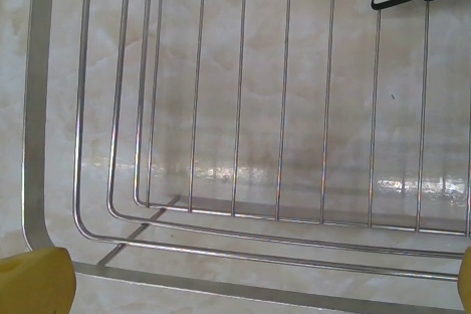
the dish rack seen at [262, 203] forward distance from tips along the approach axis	163 mm
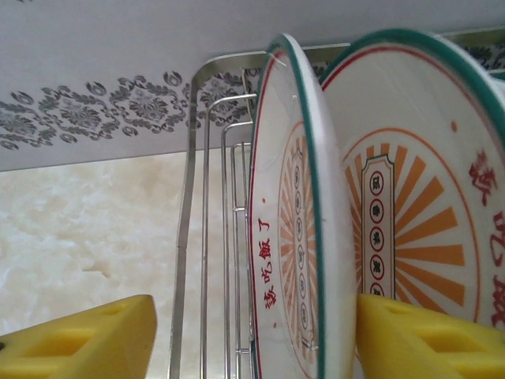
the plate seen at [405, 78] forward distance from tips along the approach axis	54 mm
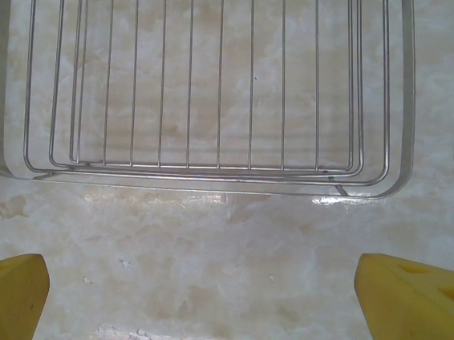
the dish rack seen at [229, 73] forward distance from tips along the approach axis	264 mm
